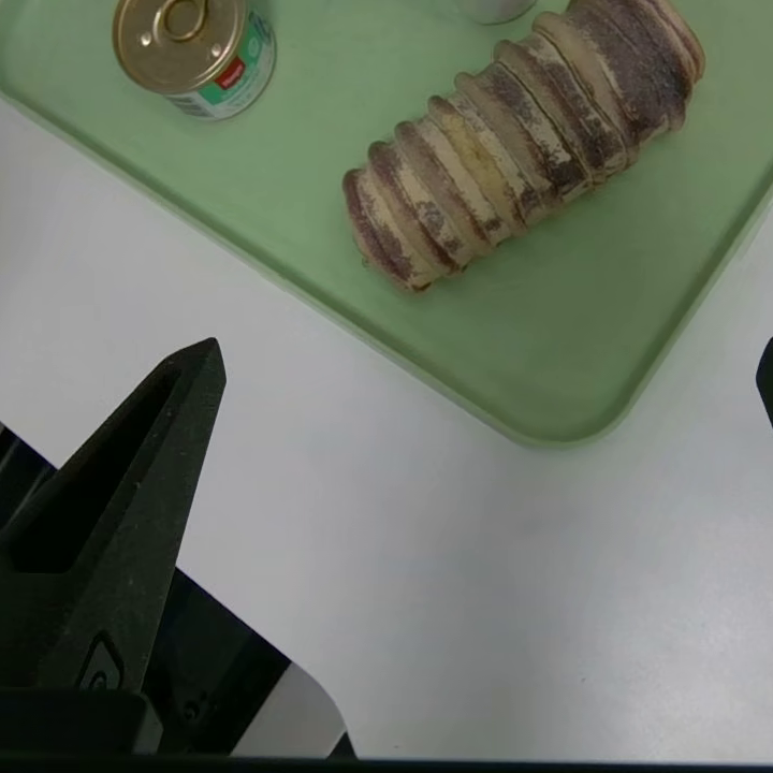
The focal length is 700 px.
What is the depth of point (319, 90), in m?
0.33
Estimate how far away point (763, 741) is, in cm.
27.0
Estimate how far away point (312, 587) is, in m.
0.32
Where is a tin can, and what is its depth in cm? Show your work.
Pixel: (191, 44)
Edges: (118, 60), (274, 60)
Size in the image = 274 − 118 = 156 px
Actual size ≈ 6.9 cm
Depth = focal length × actual size ÷ size in the image = 700 × 6.9 ÷ 156 = 31.0 cm
